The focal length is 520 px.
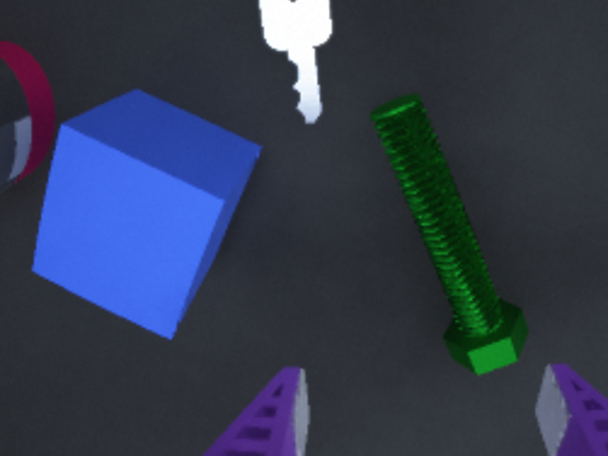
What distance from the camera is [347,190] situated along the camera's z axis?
6.52 inches

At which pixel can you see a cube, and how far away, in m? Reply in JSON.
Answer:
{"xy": [139, 207], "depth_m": 0.125}

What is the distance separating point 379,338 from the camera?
188 millimetres

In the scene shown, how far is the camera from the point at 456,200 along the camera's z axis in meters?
0.146

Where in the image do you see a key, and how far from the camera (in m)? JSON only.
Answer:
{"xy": [299, 32], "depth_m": 0.144}

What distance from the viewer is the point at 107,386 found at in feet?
0.709

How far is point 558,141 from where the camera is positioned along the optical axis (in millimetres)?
149

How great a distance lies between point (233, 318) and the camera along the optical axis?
0.192m

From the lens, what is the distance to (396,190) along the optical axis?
16.3 cm

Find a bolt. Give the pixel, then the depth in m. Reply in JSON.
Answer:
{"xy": [449, 241], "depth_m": 0.147}
